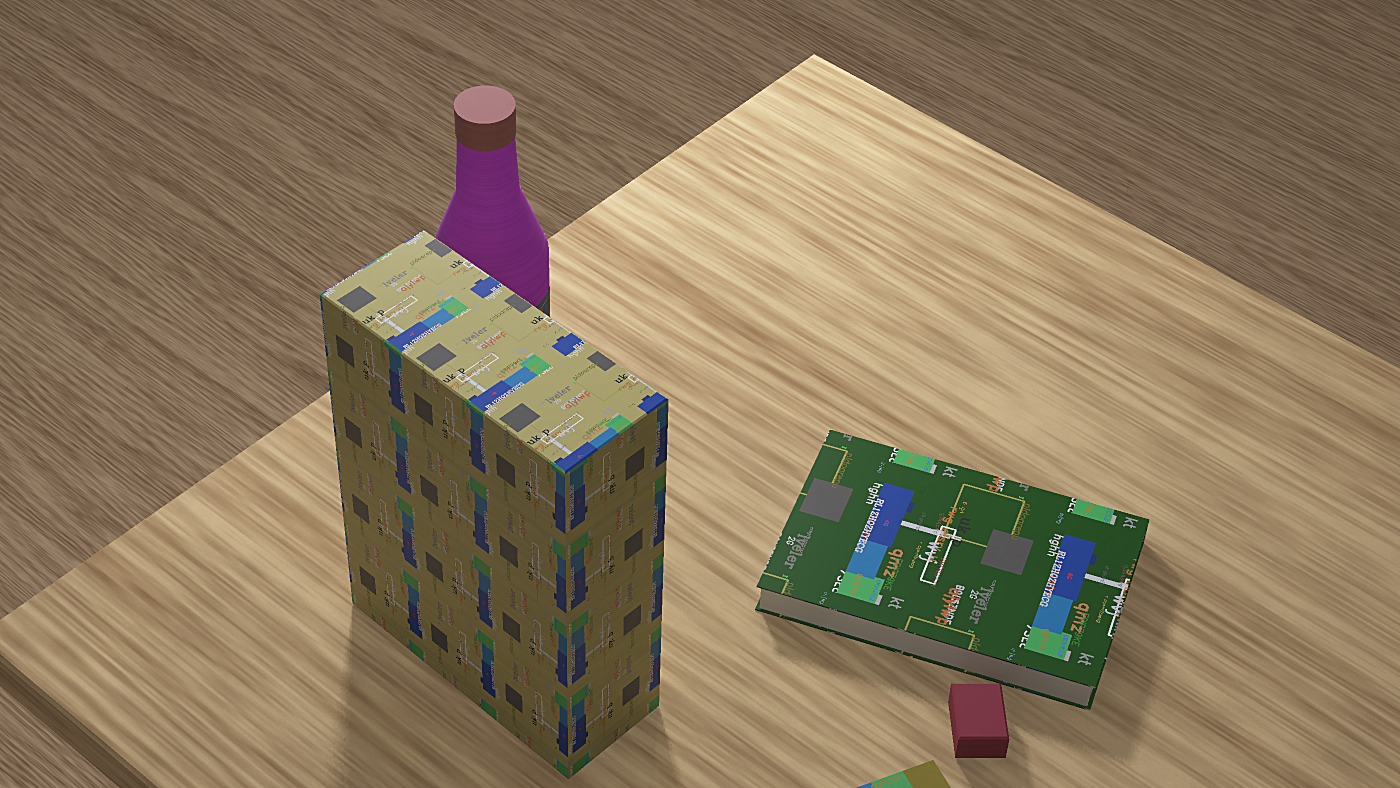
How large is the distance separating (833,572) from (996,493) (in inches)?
4.20

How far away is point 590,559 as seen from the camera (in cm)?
108.3

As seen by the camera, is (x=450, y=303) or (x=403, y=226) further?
(x=403, y=226)

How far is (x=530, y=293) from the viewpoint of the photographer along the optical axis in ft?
4.07

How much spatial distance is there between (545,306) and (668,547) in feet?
0.47

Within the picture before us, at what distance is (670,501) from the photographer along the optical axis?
4.308 ft

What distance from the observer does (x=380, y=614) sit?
4.056 feet

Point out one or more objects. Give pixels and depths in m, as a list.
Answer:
- box (500, 497): 1.080 m

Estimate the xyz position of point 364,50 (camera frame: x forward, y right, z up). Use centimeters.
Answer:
(288.9, -39.9, 40.8)

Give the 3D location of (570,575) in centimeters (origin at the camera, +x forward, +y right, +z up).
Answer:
(107.7, -5.7, -8.0)

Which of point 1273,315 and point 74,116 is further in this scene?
point 74,116

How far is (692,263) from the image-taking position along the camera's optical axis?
145.1 centimetres

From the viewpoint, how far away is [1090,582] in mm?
1256

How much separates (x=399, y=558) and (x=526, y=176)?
1.58m

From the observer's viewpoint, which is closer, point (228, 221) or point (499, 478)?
point (499, 478)

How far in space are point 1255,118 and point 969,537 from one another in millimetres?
1701

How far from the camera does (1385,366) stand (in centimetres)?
140.6

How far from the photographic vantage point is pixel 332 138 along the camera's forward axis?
2769mm
